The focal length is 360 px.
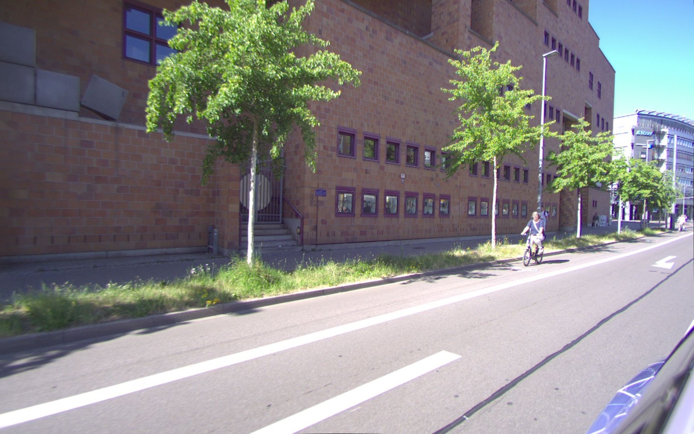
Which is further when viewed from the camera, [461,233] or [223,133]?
[461,233]

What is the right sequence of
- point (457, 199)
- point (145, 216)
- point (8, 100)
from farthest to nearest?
point (457, 199), point (145, 216), point (8, 100)

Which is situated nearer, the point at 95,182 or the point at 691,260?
the point at 95,182

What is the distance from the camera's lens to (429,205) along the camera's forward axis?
16056 mm

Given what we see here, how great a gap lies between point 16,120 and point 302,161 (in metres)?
6.95

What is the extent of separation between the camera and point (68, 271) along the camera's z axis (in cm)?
746

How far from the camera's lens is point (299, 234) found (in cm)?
1177

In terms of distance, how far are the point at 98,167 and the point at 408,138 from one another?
34.7ft

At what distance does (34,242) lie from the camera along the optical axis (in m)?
8.04

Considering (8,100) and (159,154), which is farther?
(159,154)

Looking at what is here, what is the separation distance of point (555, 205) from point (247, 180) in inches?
867

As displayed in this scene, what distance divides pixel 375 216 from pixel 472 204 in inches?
285

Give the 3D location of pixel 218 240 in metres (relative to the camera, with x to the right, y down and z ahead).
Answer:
(-3.63, 0.78, 10.54)

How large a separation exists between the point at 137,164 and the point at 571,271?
38.7ft

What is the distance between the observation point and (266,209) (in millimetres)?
13496

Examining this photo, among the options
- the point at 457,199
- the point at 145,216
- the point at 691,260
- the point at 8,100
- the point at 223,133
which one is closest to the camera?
the point at 223,133

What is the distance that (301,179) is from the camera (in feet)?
38.2

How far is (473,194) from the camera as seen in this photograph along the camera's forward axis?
17.9 m

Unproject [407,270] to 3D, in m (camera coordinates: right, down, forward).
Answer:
(1.62, 1.39, 8.95)

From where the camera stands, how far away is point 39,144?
26.4 feet

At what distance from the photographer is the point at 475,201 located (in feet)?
60.1

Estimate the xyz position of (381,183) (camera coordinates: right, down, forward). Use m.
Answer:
(1.50, -1.06, 13.67)

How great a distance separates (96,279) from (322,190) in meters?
6.80
